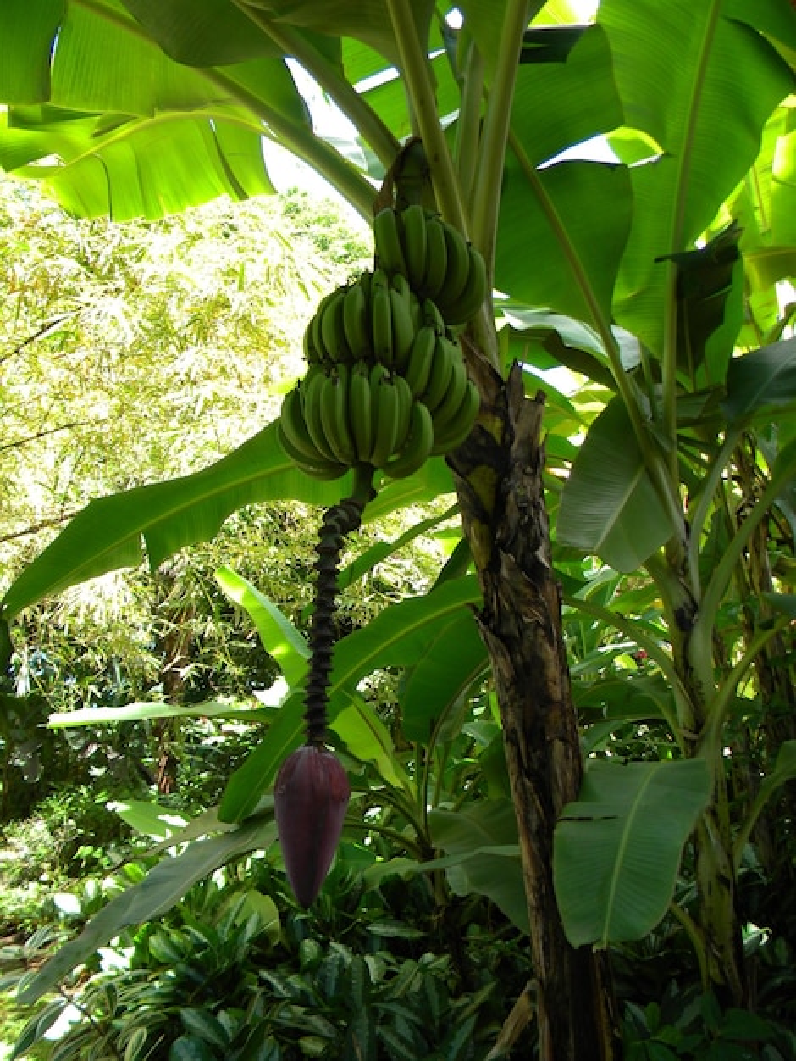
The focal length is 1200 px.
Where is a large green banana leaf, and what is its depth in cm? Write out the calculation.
Position in the image: (625, 846)
Edge pixels: (576, 946), (666, 763)
Apparent size = √((666 − 576)² + (946 − 763)²) = 204 px
Real size ≈ 39.0 cm
Depth = focal length × real size ÷ apparent size = 1200 × 39.0 ÷ 204 = 229.4 cm
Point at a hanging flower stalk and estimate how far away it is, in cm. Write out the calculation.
Position in the image: (315, 761)
Edge pixels: (302, 904), (370, 470)
Apparent size = √((370 − 302)² + (904 − 470)²) = 439 px
Real size ≈ 59.9 cm
Depth = focal length × real size ÷ apparent size = 1200 × 59.9 ÷ 439 = 163.7 cm
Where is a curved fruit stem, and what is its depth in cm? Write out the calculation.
Position in the image: (326, 600)
Edge pixels: (309, 743), (359, 465)
Apparent size = √((359 − 309)² + (743 − 465)²) = 282 px
Real size ≈ 38.1 cm
Depth = focal length × real size ÷ apparent size = 1200 × 38.1 ÷ 282 = 162.1 cm
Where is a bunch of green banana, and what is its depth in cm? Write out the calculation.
Position in the image: (354, 421)
Edge pixels: (281, 416), (432, 427)
Apparent size = √((432 − 281)² + (427 − 416)²) = 151 px
Real size ≈ 23.6 cm
Depth = focal length × real size ÷ apparent size = 1200 × 23.6 ÷ 151 = 187.5 cm
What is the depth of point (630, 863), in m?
2.25
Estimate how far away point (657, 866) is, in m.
2.23
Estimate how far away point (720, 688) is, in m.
2.93
